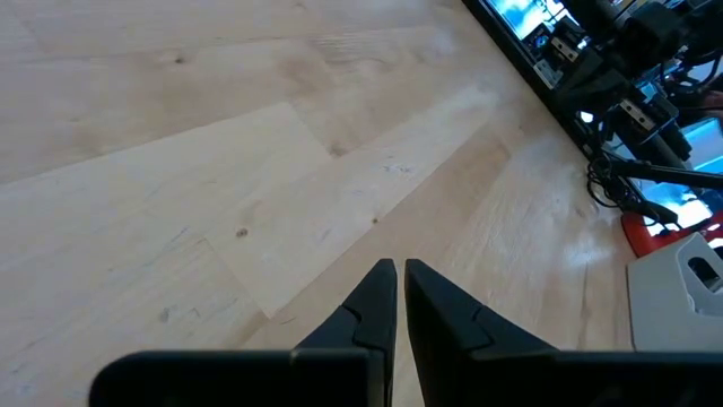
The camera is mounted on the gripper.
| distance between the spot at 48,311 and the spot at 66,112 (millimetres) | 78 |
| camera-to-spot at 229,308 distance (millimetres) | 143 |
| direct distance the spot at 216,296–the spot at 586,328 (millimetres) | 317 |
